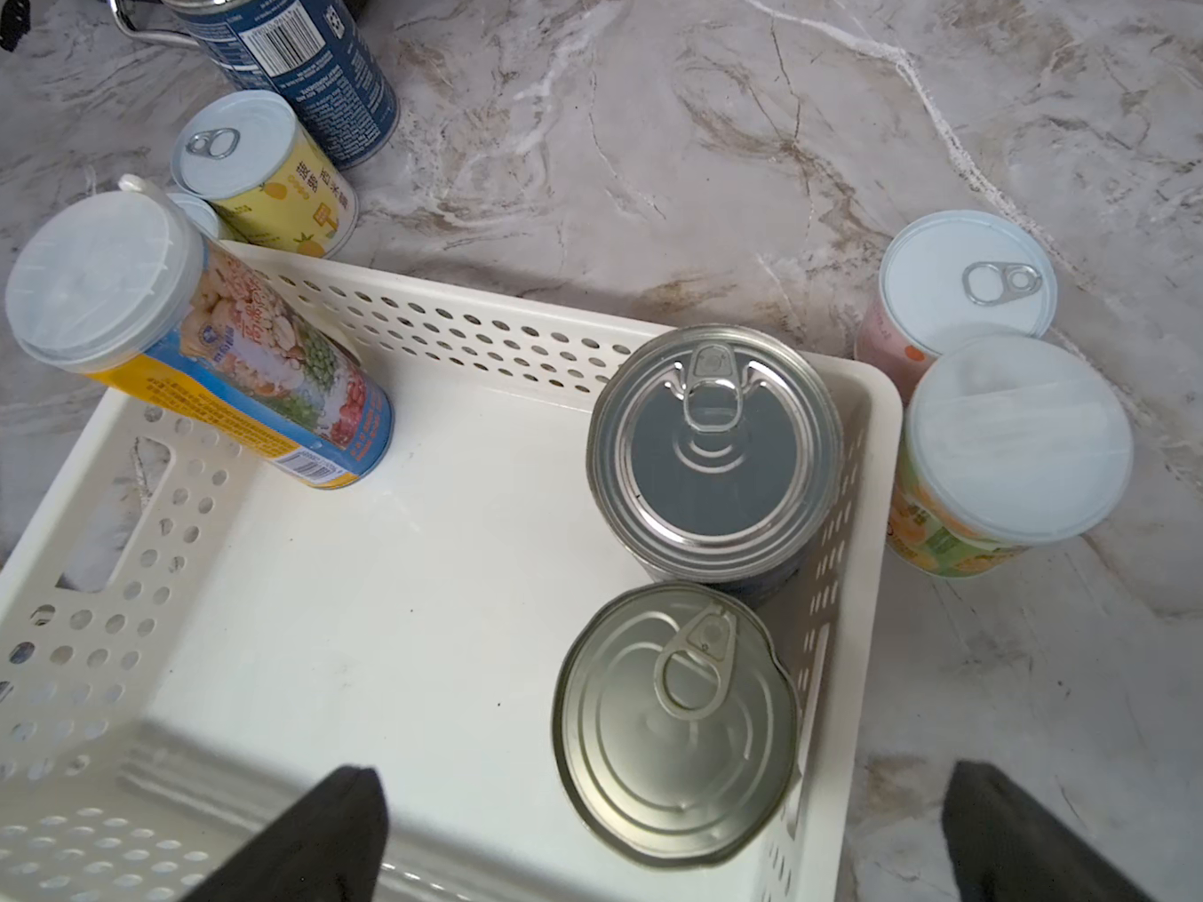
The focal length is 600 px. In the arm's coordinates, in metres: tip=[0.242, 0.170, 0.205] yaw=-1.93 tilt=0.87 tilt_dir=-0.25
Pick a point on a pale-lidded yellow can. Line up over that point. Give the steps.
Pale-lidded yellow can: pixel (245, 155)
Spot straight below the gripper: (708, 764)
Error right in the image ≈ -0.258 m
Error up in the image ≈ 0.286 m
Image right, in the arm's axes = (cos(yaw), sin(yaw)) = (cos(-1.93), sin(-1.93)) = (-0.352, -0.936)
Image up, in the arm's axes = (-sin(yaw), cos(yaw)) = (0.936, -0.352)
Move = error right × image right + error up × image up = -0.258 × (-0.352, -0.936) + 0.286 × (0.936, -0.352) = (0.359, 0.141) m
Target = tip + move = (0.242, 0.170) + (0.359, 0.141) = (0.601, 0.311) m
Distance to move = √(0.359² + 0.141²) = 0.386 m
Lined up to begin with (within 0.02 m)? 0.386 ≥ 0.02, so no
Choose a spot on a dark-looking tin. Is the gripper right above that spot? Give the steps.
Dark-looking tin: pixel (677, 707)
Spot straight below the gripper: (708, 764)
Error right in the image ≈ -0.008 m
Error up in the image ≈ 0.014 m
Image right, in the arm's axes = (cos(yaw), sin(yaw)) = (cos(-1.93), sin(-1.93)) = (-0.352, -0.936)
Image up, in the arm's axes = (-sin(yaw), cos(yaw)) = (0.936, -0.352)
Move = error right × image right + error up × image up = -0.008 × (-0.352, -0.936) + 0.014 × (0.936, -0.352) = (0.016, 0.003) m
Target = tip + move = (0.242, 0.170) + (0.016, 0.003) = (0.258, 0.173) m
Distance to move = √(0.016² + 0.003²) = 0.016 m
Lined up (within 0.02 m)? 0.016 < 0.02, so yes
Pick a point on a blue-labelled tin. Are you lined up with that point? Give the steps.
Blue-labelled tin: pixel (274, 29)
Spot straight below the gripper: (708, 764)
Error right in the image ≈ -0.231 m
Error up in the image ≈ 0.337 m
Image right, in the arm's axes = (cos(yaw), sin(yaw)) = (cos(-1.93), sin(-1.93)) = (-0.352, -0.936)
Image up, in the arm's axes = (-sin(yaw), cos(yaw)) = (0.936, -0.352)
Move = error right × image right + error up × image up = -0.231 × (-0.352, -0.936) + 0.337 × (0.936, -0.352) = (0.397, 0.098) m
Target = tip + move = (0.242, 0.170) + (0.397, 0.098) = (0.639, 0.268) m
Distance to move = √(0.397² + 0.098²) = 0.409 m
Lined up (within 0.02 m)? 0.409 ≥ 0.02, so no
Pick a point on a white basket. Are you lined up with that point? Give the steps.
White basket: pixel (304, 629)
Spot straight below the gripper: (708, 764)
Error right in the image ≈ -0.212 m
Error up in the image ≈ 0.051 m
Image right, in the arm's axes = (cos(yaw), sin(yaw)) = (cos(-1.93), sin(-1.93)) = (-0.352, -0.936)
Image up, in the arm's axes = (-sin(yaw), cos(yaw)) = (0.936, -0.352)
Move = error right × image right + error up × image up = -0.212 × (-0.352, -0.936) + 0.051 × (0.936, -0.352) = (0.122, 0.180) m
Target = tip + move = (0.242, 0.170) + (0.122, 0.180) = (0.364, 0.350) m
Distance to move = √(0.122² + 0.180²) = 0.217 m
Lined up (within 0.02 m)? 0.217 ≥ 0.02, so no
